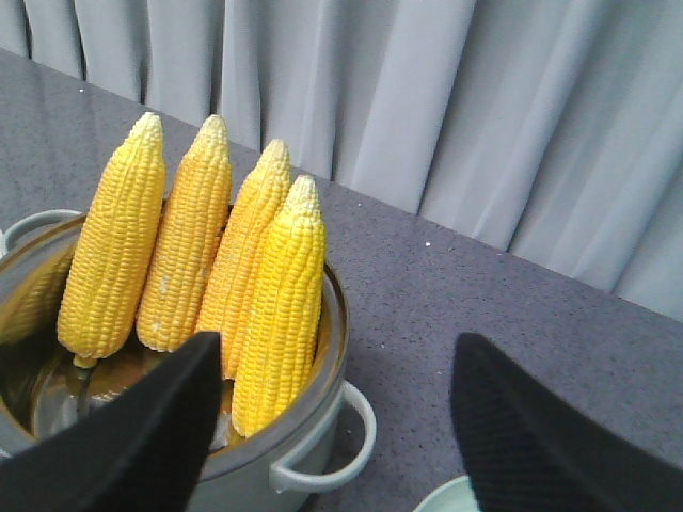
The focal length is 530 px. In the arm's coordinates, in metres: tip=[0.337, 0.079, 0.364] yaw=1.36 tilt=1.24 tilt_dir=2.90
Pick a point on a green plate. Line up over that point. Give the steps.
Green plate: pixel (454, 496)
Spot straight below the gripper: below the image
Gap right in the image: about 0.115 m
Gap up in the image: about 0.102 m
Image right, in the arm's axes = (cos(yaw), sin(yaw)) = (cos(1.36), sin(1.36)) = (0.209, 0.978)
Image up, in the arm's axes = (-sin(yaw), cos(yaw)) = (-0.978, 0.209)
Move = gap right * image right + gap up * image up = 0.115 * (0.209, 0.978) + 0.102 * (-0.978, 0.209) = (-0.076, 0.134) m
Target = tip + move = (0.337, 0.079) + (-0.076, 0.134) = (0.261, 0.213) m
Distance to move = sqrt((-0.076)^2 + 0.134^2) = 0.154 m
Lined up before moving (within 0.02 m)? 0.154 >= 0.02, so no
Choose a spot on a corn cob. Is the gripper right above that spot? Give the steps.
Corn cob: pixel (108, 272)
Spot straight below the gripper: below the image
Gap right in the image: about -0.142 m
Gap up in the image: about 0.196 m
Image right, in the arm's axes = (cos(yaw), sin(yaw)) = (cos(1.36), sin(1.36)) = (0.209, 0.978)
Image up, in the arm's axes = (-sin(yaw), cos(yaw)) = (-0.978, 0.209)
Move = gap right * image right + gap up * image up = -0.142 * (0.209, 0.978) + 0.196 * (-0.978, 0.209) = (-0.221, -0.098) m
Target = tip + move = (0.337, 0.079) + (-0.221, -0.098) = (0.116, -0.019) m
Distance to move = sqrt((-0.221)^2 + (-0.098)^2) = 0.242 m
Lined up (within 0.02 m)? 0.242 >= 0.02, so no
